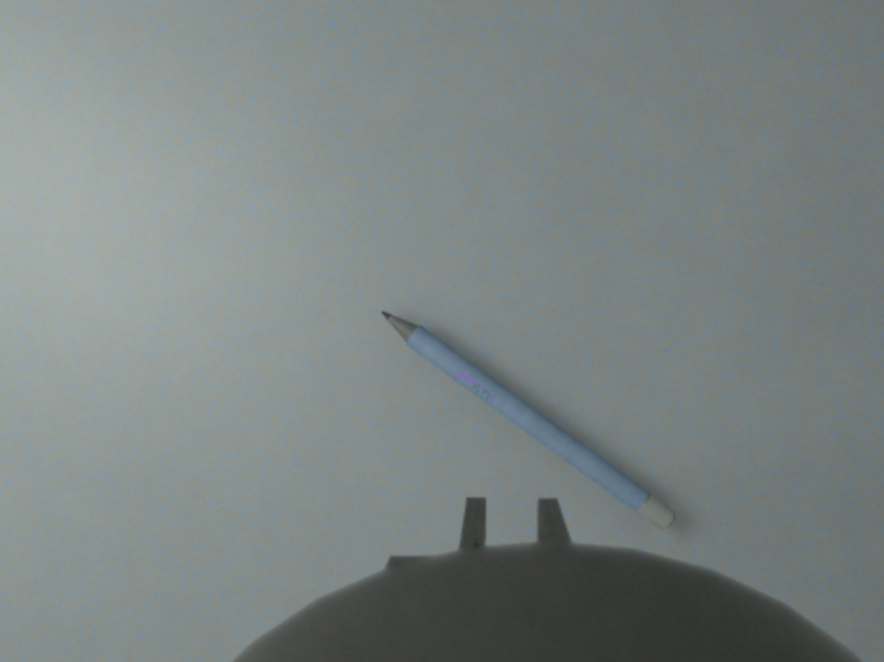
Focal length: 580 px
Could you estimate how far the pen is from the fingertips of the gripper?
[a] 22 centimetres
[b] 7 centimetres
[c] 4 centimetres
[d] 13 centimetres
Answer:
b
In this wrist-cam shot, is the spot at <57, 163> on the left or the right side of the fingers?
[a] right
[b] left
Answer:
b
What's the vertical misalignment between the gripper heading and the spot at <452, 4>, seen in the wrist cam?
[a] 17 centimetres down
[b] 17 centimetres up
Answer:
b
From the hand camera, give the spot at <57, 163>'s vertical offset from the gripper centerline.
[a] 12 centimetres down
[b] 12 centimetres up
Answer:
b
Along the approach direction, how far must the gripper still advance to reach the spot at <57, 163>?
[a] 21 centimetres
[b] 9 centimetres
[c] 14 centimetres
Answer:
b
